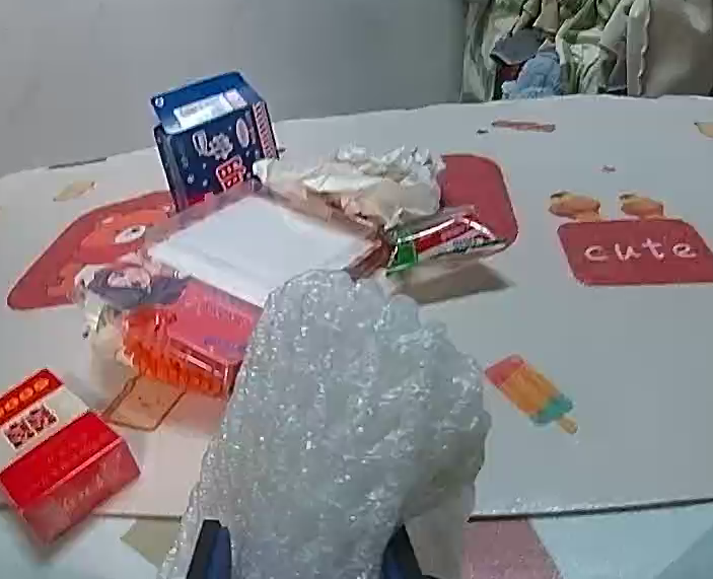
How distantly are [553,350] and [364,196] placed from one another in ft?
0.481

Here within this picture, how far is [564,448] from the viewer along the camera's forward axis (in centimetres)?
23.3

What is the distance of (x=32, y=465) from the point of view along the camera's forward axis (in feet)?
0.768

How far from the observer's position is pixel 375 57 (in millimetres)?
1283

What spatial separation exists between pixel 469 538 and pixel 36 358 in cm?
28.7

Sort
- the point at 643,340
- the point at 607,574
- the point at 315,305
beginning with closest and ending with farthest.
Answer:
the point at 315,305
the point at 607,574
the point at 643,340

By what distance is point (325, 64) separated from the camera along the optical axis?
1.274 meters

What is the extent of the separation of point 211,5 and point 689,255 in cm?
111.8

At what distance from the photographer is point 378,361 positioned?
0.354ft

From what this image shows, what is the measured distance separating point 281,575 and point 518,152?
460 mm

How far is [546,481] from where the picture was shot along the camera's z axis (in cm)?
22.2

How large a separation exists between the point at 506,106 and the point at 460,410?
1.836 feet

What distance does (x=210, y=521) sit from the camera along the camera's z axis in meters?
0.102

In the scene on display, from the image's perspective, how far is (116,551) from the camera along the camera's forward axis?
0.225 m

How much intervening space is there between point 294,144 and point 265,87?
0.743 meters

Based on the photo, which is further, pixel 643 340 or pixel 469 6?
pixel 469 6

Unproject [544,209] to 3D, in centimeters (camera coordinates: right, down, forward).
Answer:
(12.5, -5.6, 40.4)

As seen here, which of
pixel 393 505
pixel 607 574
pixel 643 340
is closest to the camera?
pixel 393 505

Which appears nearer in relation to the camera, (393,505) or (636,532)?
(393,505)

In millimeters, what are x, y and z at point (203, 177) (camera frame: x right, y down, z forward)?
(-109, -83, 438)

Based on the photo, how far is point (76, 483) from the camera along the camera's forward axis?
23.1 cm

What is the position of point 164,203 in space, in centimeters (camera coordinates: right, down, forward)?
(-16.6, -7.9, 53.0)

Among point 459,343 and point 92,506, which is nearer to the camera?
point 92,506
